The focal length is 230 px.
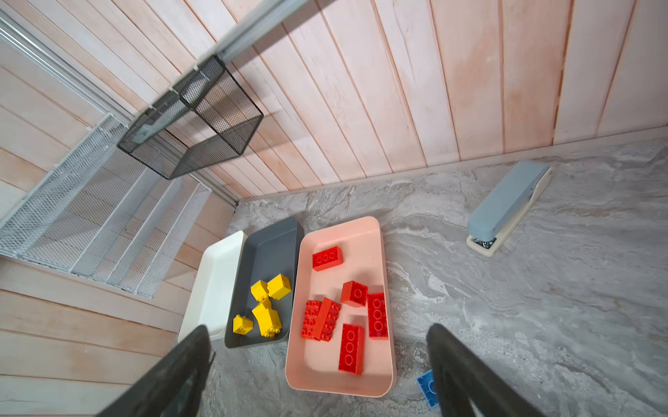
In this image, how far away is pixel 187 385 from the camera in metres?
0.068

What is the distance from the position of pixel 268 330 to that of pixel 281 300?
6.9 cm

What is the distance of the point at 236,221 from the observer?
2.712 ft

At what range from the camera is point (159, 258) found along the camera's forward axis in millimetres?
622

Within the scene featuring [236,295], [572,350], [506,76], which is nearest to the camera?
[572,350]

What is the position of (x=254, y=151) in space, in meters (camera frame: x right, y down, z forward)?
(-0.182, -0.144, 0.676)

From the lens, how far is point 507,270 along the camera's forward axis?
332mm

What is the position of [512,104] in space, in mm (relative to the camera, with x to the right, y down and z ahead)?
(316, -152, 376)

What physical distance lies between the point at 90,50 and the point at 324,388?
0.821 meters

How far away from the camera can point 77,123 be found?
0.602 meters

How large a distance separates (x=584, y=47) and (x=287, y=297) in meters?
0.604

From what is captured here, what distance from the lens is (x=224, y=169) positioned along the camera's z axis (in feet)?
2.611

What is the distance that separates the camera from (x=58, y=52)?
0.557m

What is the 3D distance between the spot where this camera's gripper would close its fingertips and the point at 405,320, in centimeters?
33.4

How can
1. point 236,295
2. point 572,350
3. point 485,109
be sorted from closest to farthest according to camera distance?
point 572,350 → point 485,109 → point 236,295

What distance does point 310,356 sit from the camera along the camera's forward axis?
0.422 metres

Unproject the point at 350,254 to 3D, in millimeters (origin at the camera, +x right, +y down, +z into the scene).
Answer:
(69, 98, 487)

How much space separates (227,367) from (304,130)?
534mm

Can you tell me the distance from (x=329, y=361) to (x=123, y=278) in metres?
0.528

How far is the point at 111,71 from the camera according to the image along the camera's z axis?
0.566m

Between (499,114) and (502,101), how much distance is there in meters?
0.023

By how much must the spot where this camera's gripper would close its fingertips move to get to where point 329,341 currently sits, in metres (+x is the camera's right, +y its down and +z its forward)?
(0.023, 0.179, 0.323)

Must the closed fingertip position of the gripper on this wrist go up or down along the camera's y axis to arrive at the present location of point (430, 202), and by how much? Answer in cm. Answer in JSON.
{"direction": "up", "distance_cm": 5.5}

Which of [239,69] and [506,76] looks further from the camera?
[239,69]

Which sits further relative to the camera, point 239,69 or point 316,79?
point 239,69

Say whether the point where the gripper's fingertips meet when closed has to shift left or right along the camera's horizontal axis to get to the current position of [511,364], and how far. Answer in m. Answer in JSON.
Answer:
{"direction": "right", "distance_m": 0.237}

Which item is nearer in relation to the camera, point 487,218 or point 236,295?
point 487,218
